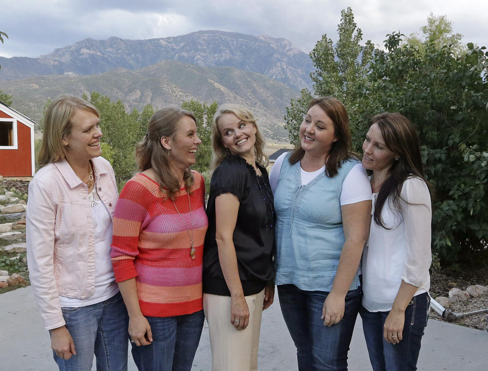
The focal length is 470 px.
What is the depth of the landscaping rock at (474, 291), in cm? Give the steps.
Opposite edges: (465, 292), (485, 289)
Real size ≈ 23.3 cm
Apparent size = √((485 − 465)² + (292 − 289)²) = 20 px
Depth = focal length × real size ÷ apparent size = 470 × 23.3 ÷ 20 = 547.5 cm
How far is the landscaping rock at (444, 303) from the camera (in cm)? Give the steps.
Opposite edges: (436, 297), (449, 307)
Real size ≈ 19.1 cm
Apparent size = √((449 − 436)² + (307 − 297)²) = 16 px
Depth = focal length × real size ÷ apparent size = 470 × 19.1 ÷ 16 = 561.1 cm
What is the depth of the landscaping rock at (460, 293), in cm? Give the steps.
Opposite edges: (448, 291), (470, 298)
Real size ≈ 26.0 cm
Apparent size = √((470 − 448)² + (298 − 291)²) = 23 px
Depth = focal length × real size ÷ apparent size = 470 × 26.0 ÷ 23 = 531.3 cm
